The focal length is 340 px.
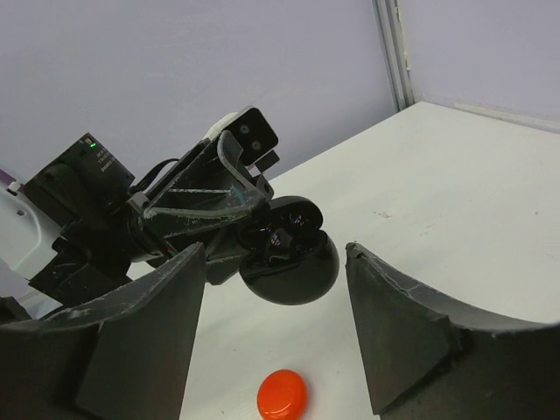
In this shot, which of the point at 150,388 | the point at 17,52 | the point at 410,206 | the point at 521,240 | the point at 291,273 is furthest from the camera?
the point at 17,52

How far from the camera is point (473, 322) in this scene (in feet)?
0.22

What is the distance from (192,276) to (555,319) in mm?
319

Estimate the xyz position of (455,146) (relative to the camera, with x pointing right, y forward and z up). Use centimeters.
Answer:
(28.1, 54.3, 10.3)

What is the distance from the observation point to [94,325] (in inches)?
2.49

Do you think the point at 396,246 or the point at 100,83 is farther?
the point at 100,83

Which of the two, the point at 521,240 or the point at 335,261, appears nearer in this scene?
the point at 335,261

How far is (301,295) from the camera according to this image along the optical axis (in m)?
0.16

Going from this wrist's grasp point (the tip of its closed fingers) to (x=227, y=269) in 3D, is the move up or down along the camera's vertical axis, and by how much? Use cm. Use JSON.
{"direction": "down", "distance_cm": 1.9}

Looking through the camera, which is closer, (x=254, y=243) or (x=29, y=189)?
(x=254, y=243)

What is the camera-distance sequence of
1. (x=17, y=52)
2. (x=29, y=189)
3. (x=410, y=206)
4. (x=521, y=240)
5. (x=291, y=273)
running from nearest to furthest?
(x=291, y=273) < (x=29, y=189) < (x=521, y=240) < (x=410, y=206) < (x=17, y=52)

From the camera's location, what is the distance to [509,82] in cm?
50.8

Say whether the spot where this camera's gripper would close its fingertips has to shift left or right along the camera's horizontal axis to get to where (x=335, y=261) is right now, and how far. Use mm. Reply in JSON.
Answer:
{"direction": "right", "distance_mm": 28}

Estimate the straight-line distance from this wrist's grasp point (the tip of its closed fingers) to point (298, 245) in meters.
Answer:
0.01

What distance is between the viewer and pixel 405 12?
0.64m

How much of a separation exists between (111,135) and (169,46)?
191mm

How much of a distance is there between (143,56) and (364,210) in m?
0.45

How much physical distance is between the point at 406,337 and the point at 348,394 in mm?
260

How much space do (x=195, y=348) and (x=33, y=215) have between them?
0.777ft

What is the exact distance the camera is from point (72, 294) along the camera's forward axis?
0.981 ft

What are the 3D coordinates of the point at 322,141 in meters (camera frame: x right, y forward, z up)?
(0.094, 0.756, 0.154)

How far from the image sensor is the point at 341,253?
45.2cm

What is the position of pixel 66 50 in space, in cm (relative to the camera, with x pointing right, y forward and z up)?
(-34.7, 54.8, 26.1)

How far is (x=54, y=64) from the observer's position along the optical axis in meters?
0.55

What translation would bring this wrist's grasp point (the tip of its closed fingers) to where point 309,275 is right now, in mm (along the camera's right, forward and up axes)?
(15, 7, -12)

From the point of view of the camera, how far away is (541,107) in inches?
18.95

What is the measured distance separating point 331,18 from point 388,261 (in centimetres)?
48.9
